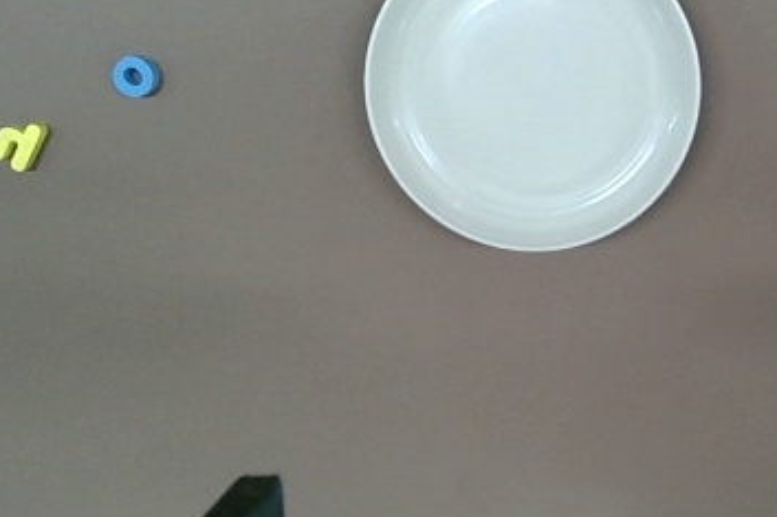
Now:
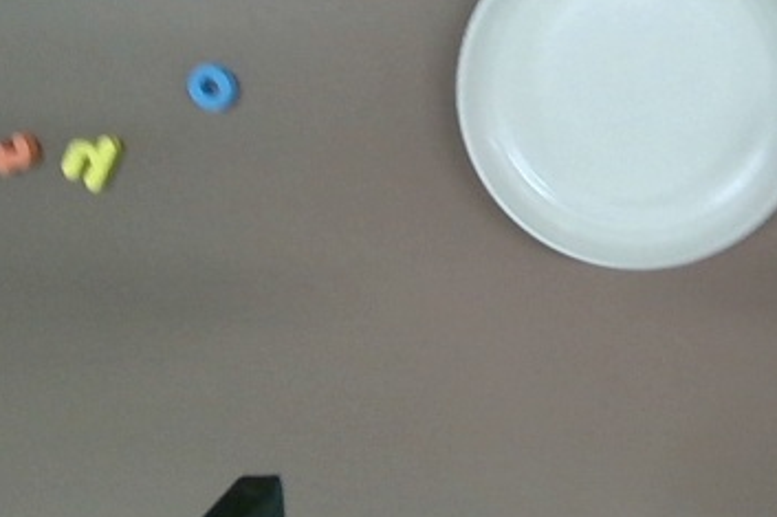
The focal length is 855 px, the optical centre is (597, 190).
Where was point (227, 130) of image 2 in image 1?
[150, 117]
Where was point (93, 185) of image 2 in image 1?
[20, 168]
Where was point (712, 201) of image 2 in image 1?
[605, 189]
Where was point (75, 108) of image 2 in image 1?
[3, 94]
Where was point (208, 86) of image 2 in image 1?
[131, 75]
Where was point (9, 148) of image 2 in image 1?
out of view
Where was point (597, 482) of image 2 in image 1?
[502, 459]
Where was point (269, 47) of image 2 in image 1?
[191, 39]
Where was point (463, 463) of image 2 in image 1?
[374, 439]
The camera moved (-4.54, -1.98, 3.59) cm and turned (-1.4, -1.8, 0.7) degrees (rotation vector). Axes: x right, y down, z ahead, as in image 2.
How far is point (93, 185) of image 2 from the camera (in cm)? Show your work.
Same point in image 1: (20, 168)
Lens distortion: too large to triangulate
Depth by eye: about 50.3 cm
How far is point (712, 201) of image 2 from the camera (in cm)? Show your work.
Same point in image 1: (605, 189)
Lens distortion: small
Corrected for the turn = (605, 189) rotated by (1.4, 1.8, -0.7) degrees = (632, 168)
Disparity in x = 632 - 712 = -80 px
Pixels from centre = 632 - 597 = 35 px
Depth = (focal length * move right - pixels from centre * move ahead) / disparity = (855 * (-4.54) - 35 * 3.59) / (-80) = (-3881.7 - 125.65) / (-80) = -4007.35 / (-80) = 50.1 cm
